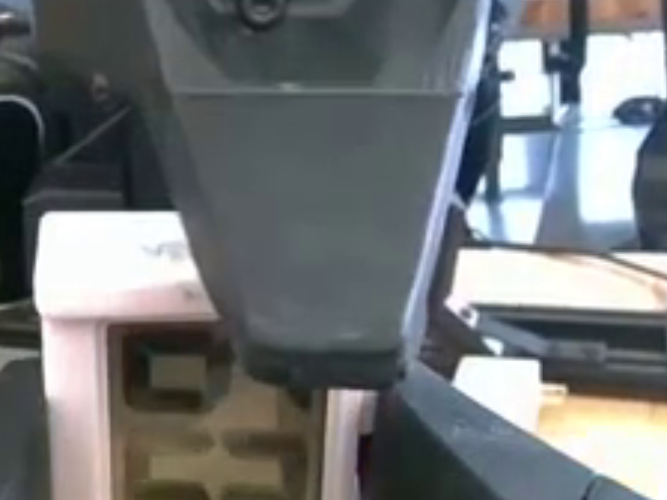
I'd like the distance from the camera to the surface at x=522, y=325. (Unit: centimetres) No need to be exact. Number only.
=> 67
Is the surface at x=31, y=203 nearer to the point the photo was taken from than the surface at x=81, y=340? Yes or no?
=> no
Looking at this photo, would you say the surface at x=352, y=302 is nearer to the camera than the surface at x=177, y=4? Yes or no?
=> yes
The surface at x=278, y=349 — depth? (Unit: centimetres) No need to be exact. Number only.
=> 8
